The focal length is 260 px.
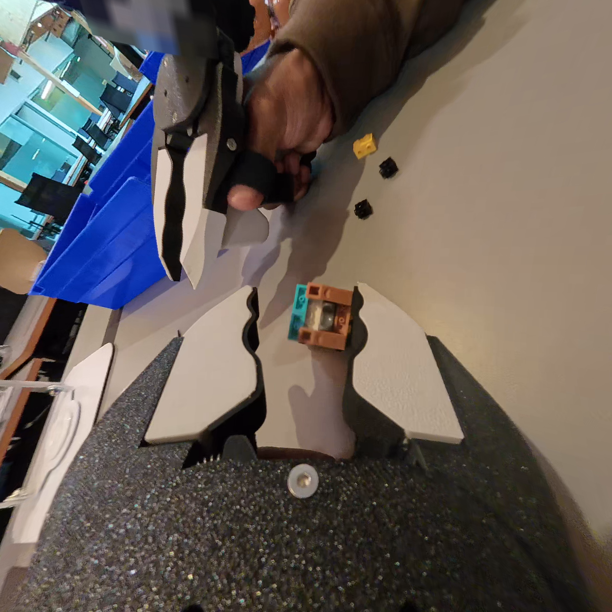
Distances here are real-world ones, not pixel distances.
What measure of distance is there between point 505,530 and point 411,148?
21.4 centimetres

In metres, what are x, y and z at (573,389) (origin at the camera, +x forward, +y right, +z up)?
(0.098, 0.102, -0.032)

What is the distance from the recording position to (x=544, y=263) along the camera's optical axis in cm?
11.7

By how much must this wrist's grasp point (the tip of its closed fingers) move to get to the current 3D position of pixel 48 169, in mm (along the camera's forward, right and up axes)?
(4764, -4920, 2608)

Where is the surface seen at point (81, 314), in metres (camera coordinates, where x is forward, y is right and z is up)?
(1.786, -1.560, -0.061)

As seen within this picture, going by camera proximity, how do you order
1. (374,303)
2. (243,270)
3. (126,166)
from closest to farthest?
(374,303) → (243,270) → (126,166)

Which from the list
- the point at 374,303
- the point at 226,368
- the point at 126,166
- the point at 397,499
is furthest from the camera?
the point at 126,166

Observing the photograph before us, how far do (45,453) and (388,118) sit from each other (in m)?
0.575

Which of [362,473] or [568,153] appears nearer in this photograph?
[362,473]

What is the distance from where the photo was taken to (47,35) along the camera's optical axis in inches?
179.63

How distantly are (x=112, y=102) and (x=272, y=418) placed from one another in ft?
17.475

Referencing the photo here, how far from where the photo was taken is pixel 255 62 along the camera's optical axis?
37.6cm

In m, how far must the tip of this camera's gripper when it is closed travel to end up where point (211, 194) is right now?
0.075

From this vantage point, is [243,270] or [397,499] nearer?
[397,499]

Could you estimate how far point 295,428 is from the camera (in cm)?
16.0

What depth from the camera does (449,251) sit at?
14.5cm

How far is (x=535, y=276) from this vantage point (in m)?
0.117

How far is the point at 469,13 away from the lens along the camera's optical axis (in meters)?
0.203

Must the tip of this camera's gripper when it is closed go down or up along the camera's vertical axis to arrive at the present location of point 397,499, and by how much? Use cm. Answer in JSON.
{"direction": "down", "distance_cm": 4.5}

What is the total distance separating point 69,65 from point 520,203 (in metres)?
7.721

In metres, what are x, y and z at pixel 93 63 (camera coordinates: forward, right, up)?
(4.641, -3.840, 4.387)

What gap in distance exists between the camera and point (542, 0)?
0.168m

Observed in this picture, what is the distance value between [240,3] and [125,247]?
253mm

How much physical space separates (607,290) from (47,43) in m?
7.975

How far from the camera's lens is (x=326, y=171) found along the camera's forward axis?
9.30 inches

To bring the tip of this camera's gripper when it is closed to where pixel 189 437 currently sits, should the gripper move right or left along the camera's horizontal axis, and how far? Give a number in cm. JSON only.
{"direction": "left", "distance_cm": 2.7}
